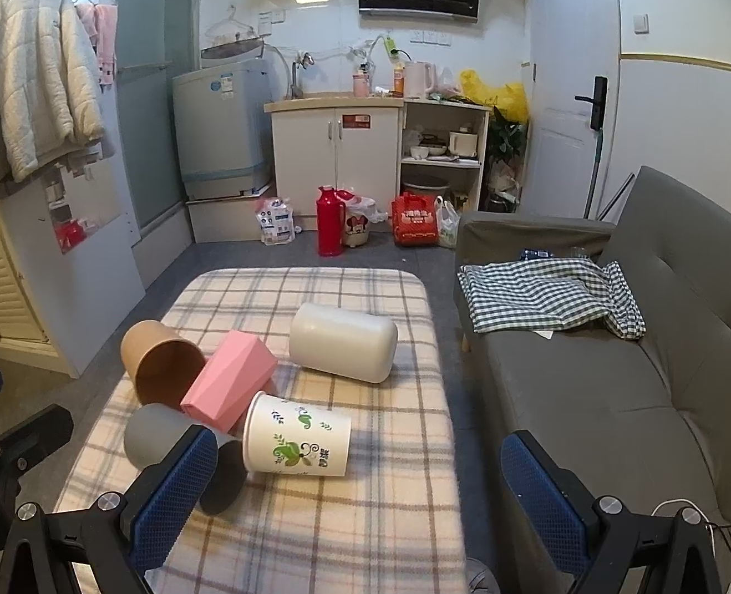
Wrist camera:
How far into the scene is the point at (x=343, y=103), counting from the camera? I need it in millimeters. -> approximately 1623 mm
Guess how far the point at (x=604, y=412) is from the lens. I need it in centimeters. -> approximately 54.1 cm
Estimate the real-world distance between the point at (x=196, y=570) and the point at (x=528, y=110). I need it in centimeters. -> approximately 234.5 cm
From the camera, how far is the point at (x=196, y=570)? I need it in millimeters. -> approximately 179 mm
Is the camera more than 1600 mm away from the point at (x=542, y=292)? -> no
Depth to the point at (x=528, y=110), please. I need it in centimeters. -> approximately 170.1 cm
